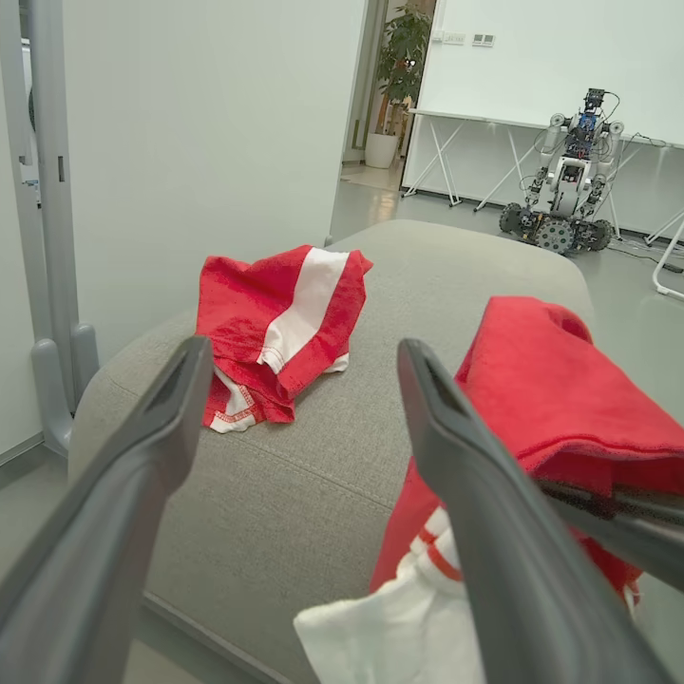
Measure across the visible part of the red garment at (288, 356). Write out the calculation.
True span ≈ 15.4 cm
Opposite edges: (281, 253), (293, 419)
Span in pixels = √((293 - 281)² + (419 - 253)²) = 166 px
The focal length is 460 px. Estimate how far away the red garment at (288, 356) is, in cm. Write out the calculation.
Distance = focal length · true span / span in pixels = 460 · 15.4 / 166 = 42.7 cm
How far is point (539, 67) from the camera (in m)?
3.190
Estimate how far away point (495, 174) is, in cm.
372.1
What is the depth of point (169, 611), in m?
0.473
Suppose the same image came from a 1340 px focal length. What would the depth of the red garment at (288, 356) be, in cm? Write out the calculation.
Distance = focal length · true span / span in pixels = 1340 · 15.4 / 166 = 124.3 cm
